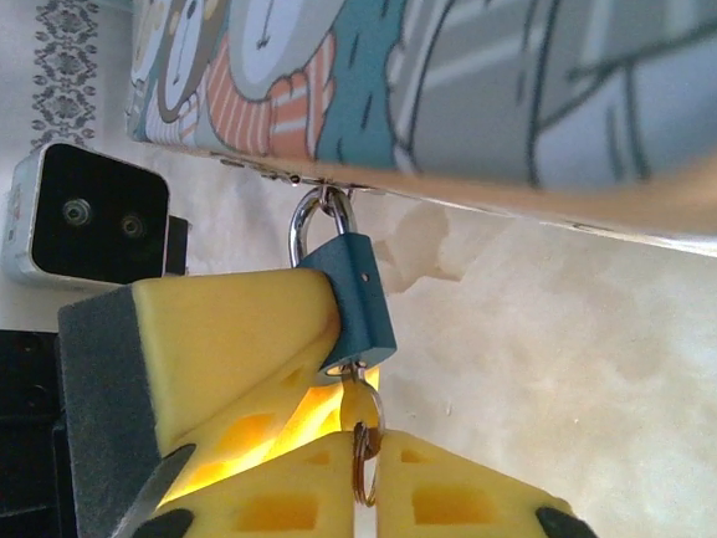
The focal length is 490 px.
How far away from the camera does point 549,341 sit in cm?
12.1

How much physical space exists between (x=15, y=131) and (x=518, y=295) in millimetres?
691

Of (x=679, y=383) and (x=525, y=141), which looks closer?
(x=525, y=141)

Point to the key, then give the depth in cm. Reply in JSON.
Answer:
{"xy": [358, 406], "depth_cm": 9.8}

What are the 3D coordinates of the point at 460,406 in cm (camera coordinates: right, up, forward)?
(3.0, -4.1, 14.5)

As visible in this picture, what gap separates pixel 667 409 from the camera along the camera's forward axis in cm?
9.8

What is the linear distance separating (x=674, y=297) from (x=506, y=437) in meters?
0.057

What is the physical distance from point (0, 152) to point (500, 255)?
67.6cm

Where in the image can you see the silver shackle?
(313, 224)

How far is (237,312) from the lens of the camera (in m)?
0.092

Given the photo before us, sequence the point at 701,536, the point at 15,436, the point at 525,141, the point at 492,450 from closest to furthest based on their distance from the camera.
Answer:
the point at 525,141, the point at 701,536, the point at 15,436, the point at 492,450

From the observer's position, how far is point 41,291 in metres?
0.145

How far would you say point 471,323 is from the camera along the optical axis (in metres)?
0.142

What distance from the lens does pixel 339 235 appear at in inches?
3.77

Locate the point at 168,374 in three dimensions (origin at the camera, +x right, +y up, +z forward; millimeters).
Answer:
(-34, -19, 87)

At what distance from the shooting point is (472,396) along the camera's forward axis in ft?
0.462

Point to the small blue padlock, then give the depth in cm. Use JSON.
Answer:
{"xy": [358, 295], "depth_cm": 9.1}

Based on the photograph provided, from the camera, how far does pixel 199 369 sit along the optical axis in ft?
0.287

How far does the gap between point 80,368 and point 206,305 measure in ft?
0.120

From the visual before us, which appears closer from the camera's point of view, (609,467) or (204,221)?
(609,467)
